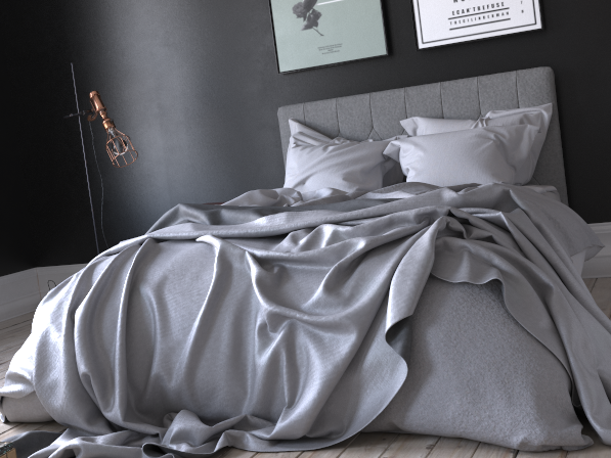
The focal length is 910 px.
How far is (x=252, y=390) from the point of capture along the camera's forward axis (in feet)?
10.8

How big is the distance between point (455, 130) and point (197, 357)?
8.69 ft

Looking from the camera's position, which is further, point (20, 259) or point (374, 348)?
point (20, 259)

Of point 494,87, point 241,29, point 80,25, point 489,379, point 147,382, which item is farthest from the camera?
point 80,25

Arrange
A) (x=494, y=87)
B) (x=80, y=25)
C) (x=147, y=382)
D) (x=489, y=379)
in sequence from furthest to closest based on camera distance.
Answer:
1. (x=80, y=25)
2. (x=494, y=87)
3. (x=147, y=382)
4. (x=489, y=379)

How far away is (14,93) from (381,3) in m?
3.07

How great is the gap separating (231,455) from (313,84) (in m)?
3.47

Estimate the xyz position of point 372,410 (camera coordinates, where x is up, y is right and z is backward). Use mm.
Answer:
(-603, 220, -3056)

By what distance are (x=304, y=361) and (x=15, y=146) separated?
4636 millimetres

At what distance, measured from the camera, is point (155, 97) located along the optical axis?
657 centimetres

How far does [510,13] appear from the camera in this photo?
18.1 ft

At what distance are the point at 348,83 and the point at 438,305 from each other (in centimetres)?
319

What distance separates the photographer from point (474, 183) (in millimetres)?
4796

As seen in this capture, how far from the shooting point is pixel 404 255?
10.4ft

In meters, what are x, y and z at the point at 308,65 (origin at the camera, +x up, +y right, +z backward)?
(1.09, 0.02, -6.04)

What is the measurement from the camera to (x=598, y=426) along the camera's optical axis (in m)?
2.78

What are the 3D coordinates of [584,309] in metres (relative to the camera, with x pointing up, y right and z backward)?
(-0.27, 0.96, -3.18)

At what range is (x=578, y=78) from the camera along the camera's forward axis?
17.9 feet

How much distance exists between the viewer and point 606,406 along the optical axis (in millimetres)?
2906

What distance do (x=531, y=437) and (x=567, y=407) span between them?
0.17m

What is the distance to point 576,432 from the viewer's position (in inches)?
109

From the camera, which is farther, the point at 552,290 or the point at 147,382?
the point at 147,382

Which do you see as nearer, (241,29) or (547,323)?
(547,323)
